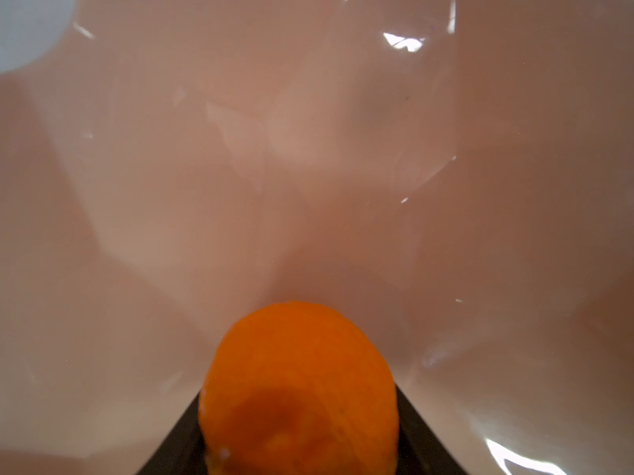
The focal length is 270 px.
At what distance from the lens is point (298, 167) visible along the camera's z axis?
0.080m

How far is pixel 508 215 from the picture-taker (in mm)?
80

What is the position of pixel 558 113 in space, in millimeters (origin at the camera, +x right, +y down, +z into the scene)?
(57, -28, 69)

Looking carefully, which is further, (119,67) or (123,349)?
(123,349)

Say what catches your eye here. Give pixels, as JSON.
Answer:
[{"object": "held orange", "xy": [299, 390]}]

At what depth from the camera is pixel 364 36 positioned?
0.210 ft

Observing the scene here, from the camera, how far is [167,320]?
86mm

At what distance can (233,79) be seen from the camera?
66mm

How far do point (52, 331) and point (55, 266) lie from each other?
0.061ft

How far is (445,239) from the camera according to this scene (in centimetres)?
8.7

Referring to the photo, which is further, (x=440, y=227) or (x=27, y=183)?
(x=440, y=227)

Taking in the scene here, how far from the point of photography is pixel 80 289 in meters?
0.074

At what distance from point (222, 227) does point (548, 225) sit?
0.307 feet

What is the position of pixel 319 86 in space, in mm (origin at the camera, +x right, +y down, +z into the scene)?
(0, -37, 70)

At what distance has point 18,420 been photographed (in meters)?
0.069

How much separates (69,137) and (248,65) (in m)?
0.046
